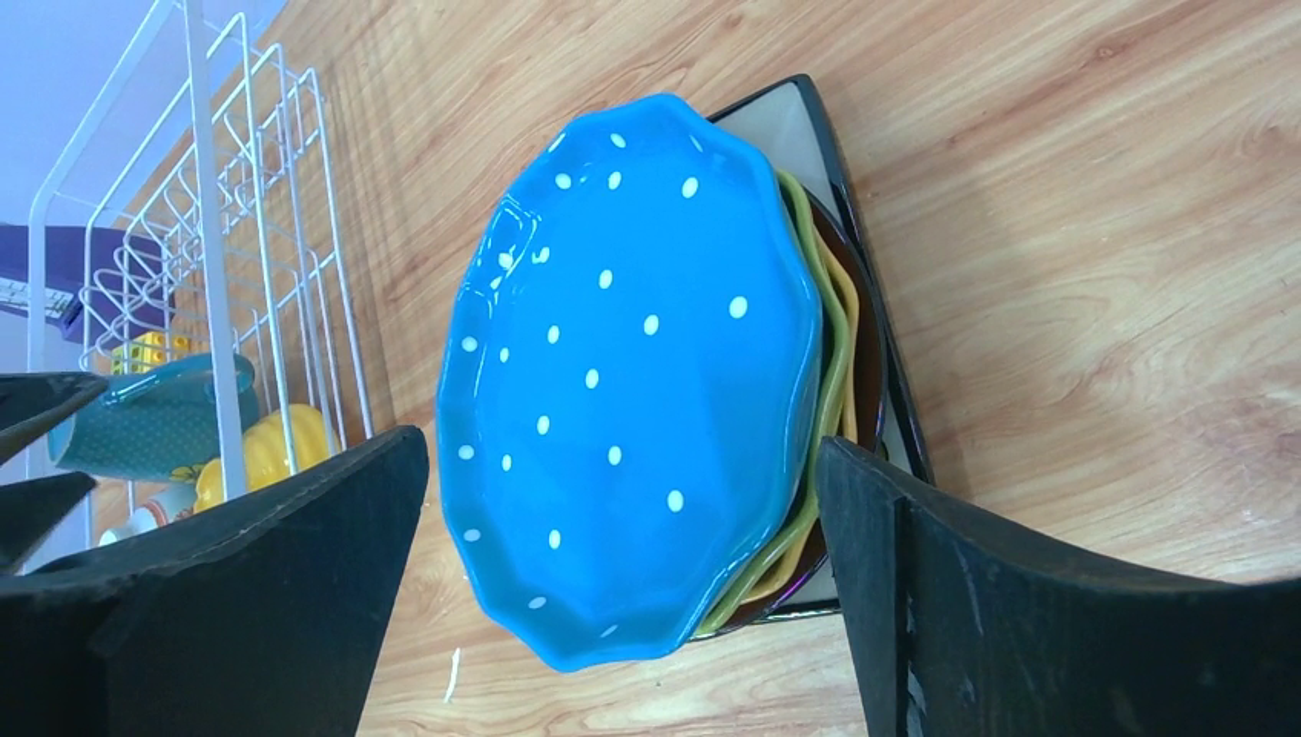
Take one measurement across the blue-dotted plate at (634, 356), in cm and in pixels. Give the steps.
Actual size ≈ 18.3 cm
Edges: (583, 665), (675, 97)
Size in pixels = √((675 − 583)² + (665 − 97)²) = 575 px
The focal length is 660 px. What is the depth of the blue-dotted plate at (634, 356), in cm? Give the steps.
Depth = focal length × actual size / size in pixels = 660 × 18.3 / 575 = 21.0 cm
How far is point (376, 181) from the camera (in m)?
0.48
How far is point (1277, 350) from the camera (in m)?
0.20
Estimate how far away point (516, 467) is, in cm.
27.4
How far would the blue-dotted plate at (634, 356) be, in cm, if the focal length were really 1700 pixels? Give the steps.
Depth = focal length × actual size / size in pixels = 1700 × 18.3 / 575 = 54.1 cm
